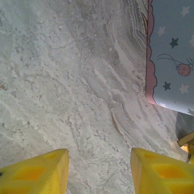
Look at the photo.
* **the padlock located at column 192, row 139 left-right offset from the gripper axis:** Right: 9.4 cm.
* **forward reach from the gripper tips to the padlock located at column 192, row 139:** 5.6 cm.
